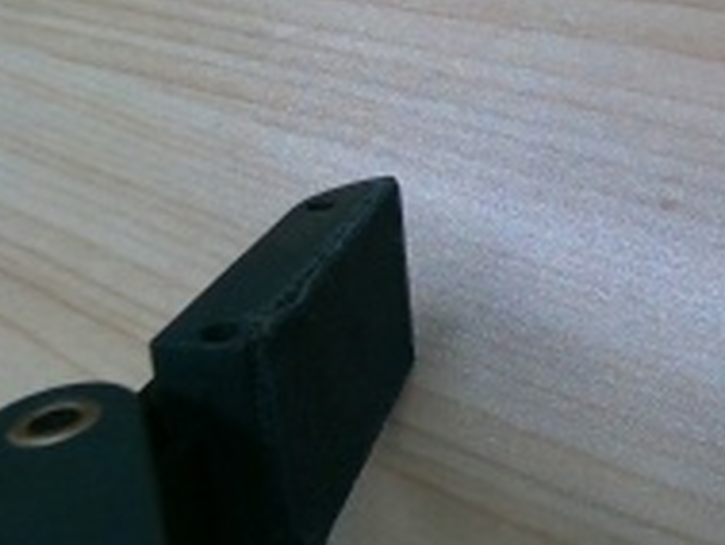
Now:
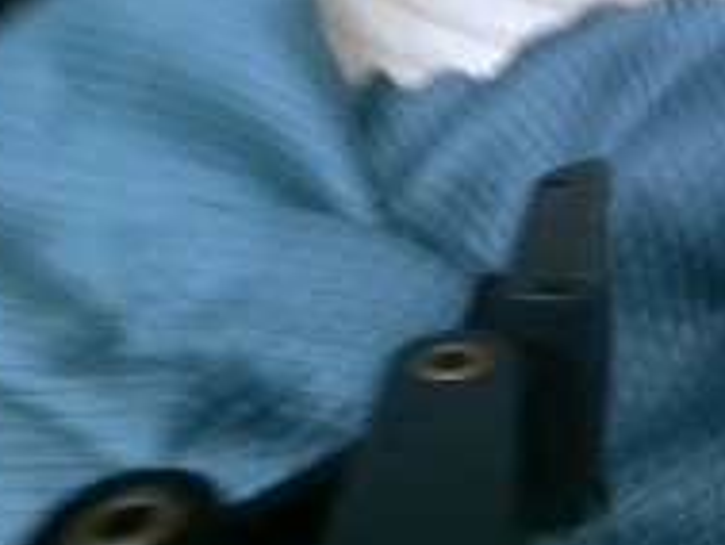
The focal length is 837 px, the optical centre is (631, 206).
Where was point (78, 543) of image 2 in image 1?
on the gripper
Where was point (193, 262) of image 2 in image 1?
out of view
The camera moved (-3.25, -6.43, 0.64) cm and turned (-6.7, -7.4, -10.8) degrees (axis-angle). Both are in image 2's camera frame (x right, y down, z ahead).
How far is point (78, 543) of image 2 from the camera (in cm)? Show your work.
Match in image 1: it moves with the camera, so can't triangulate
Depth ≈ 5.3 cm
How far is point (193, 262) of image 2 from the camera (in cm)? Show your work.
Match in image 1: out of view, so can't triangulate
Depth ≈ 10.4 cm
